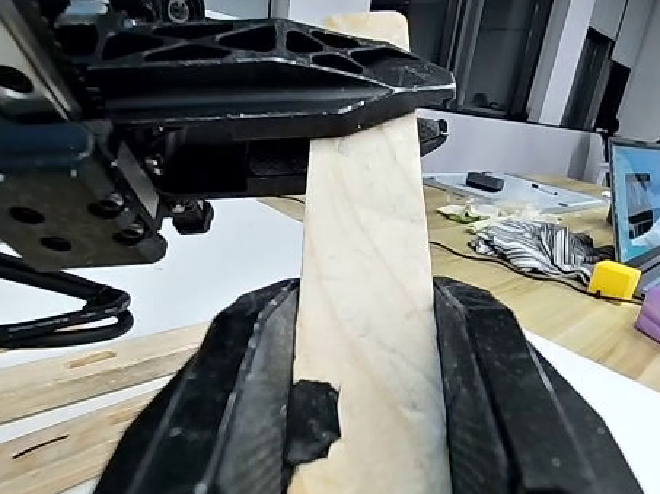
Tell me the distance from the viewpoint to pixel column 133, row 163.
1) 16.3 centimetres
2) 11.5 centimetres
2
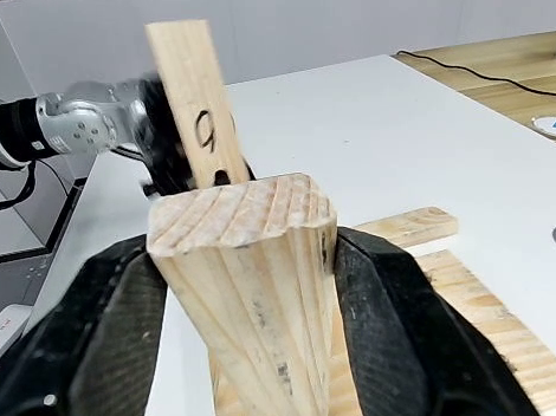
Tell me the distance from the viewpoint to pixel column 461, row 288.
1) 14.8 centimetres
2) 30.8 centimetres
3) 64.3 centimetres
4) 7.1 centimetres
2
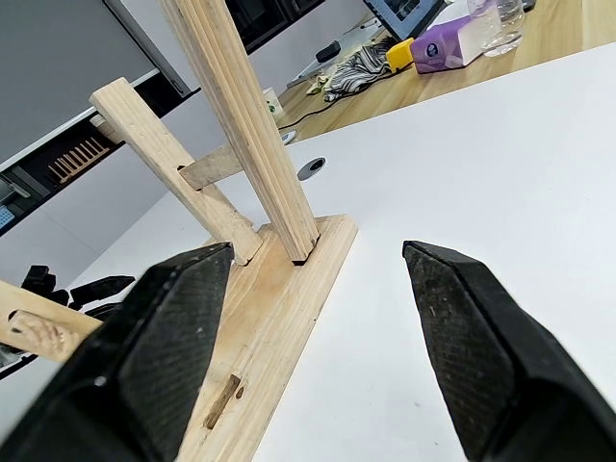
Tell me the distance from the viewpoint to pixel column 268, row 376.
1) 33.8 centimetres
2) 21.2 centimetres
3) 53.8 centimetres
2
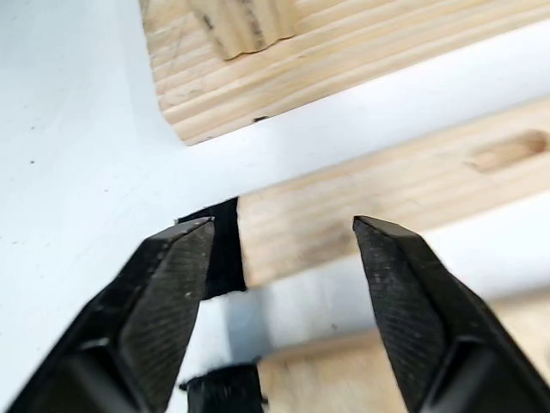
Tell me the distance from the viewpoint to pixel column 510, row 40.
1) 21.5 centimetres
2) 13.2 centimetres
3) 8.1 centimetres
2
